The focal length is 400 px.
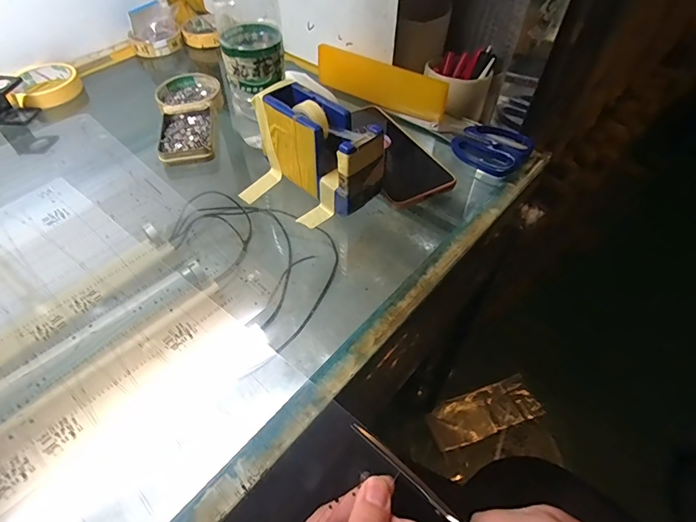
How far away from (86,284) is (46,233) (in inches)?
3.62

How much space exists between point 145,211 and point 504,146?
386 millimetres

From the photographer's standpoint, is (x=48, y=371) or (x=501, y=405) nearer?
(x=48, y=371)

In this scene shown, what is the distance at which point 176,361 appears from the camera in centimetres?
29.8

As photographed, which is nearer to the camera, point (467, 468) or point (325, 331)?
point (325, 331)

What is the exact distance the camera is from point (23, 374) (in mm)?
287

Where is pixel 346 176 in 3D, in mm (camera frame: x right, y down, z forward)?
(-2, -72, 349)

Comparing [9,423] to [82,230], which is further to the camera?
[82,230]

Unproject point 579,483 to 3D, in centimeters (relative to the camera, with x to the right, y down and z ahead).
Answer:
(28.9, 27.9, 52.2)

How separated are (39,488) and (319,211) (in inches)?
11.58

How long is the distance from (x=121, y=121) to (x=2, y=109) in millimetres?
193

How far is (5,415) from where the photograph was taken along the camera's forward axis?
0.27m

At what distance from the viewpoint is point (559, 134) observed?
54.4 cm

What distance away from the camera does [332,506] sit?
0.24 meters

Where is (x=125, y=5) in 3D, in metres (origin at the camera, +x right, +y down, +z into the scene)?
(-0.361, -0.413, 0.637)

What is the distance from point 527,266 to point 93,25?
3.597ft

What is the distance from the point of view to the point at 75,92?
0.57 metres

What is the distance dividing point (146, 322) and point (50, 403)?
3.22 inches

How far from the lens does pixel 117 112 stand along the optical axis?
2.242 feet

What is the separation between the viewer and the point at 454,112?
0.51 meters

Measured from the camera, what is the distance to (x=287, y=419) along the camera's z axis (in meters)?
0.27

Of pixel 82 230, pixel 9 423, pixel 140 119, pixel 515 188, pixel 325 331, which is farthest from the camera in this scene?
pixel 140 119

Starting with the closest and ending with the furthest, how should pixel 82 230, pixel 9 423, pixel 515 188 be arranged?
pixel 9 423, pixel 82 230, pixel 515 188
